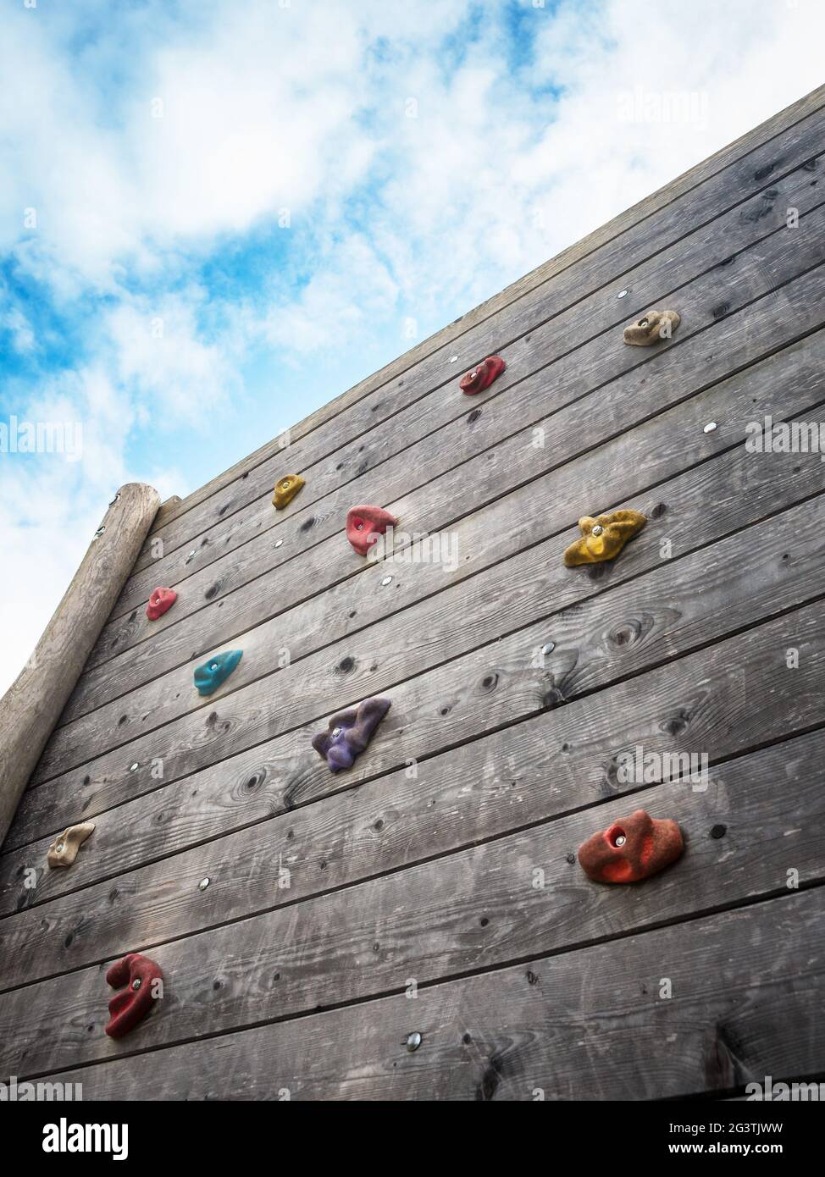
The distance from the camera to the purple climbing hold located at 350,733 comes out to one hundred ninety-five centimetres.
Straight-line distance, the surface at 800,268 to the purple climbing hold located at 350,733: ninety-six centimetres.
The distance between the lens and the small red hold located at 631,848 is one hundred fifty-four centimetres.
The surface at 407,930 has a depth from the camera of one hundred sixty-eight centimetres.
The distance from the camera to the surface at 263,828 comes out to one hundred ninety-seven centimetres.
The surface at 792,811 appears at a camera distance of one hundred forty-seven centimetres.
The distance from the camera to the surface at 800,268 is two hundred centimetres.
